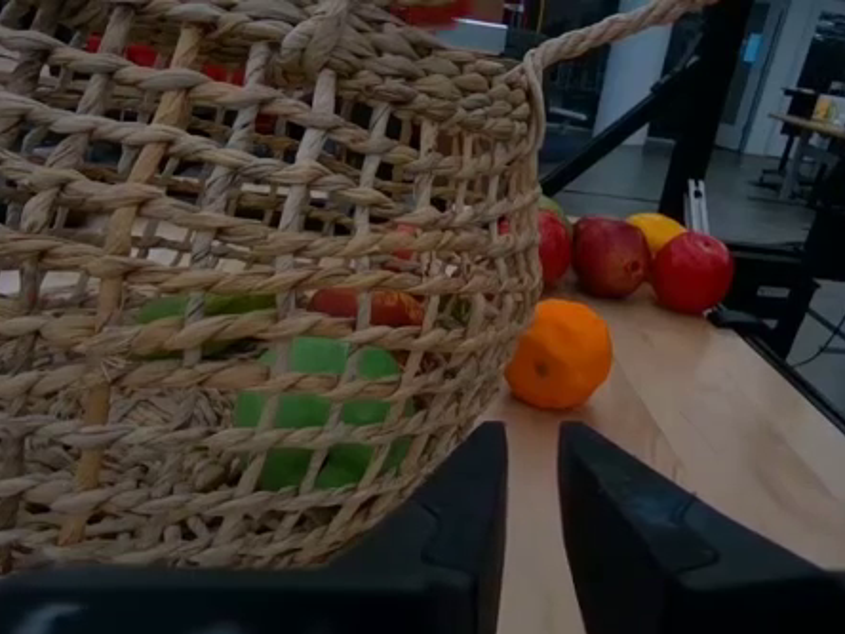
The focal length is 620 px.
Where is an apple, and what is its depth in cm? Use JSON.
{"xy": [609, 244], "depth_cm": 62.9}
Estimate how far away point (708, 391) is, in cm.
48.5
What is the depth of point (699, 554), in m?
0.06
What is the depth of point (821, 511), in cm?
36.4
